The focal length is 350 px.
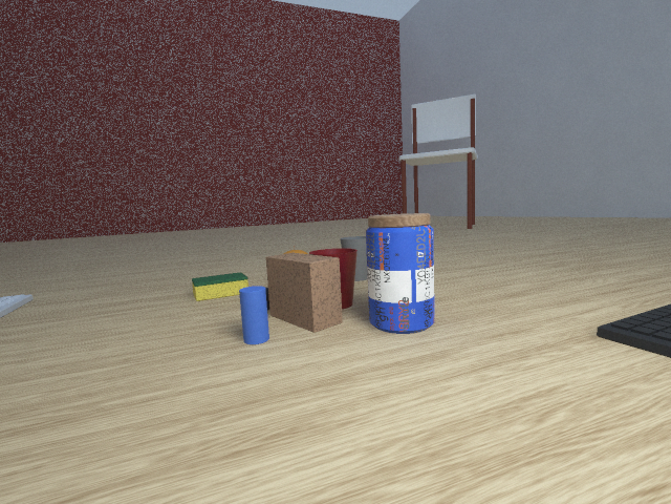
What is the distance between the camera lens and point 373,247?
44.7cm

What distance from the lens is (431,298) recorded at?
45.2 centimetres

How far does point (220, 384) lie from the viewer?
1.114 feet

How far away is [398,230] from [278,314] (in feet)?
0.762

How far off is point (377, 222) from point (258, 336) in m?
0.209

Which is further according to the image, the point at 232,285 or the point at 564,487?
the point at 232,285

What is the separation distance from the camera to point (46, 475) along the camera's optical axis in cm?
23.1

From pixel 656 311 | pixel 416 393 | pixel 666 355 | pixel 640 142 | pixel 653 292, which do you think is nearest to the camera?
pixel 416 393

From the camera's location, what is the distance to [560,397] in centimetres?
28.8

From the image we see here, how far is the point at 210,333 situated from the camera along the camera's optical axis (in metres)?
0.487

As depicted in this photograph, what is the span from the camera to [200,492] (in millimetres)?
209

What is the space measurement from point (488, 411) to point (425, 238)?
213mm

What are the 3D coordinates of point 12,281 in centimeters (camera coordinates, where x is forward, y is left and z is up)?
(101.0, 94.3, -8.7)

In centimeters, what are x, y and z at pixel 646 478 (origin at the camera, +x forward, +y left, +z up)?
(20.3, -18.2, -13.2)

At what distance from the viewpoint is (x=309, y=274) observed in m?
0.458

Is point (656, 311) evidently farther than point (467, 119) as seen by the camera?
No

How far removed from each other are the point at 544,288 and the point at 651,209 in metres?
2.205
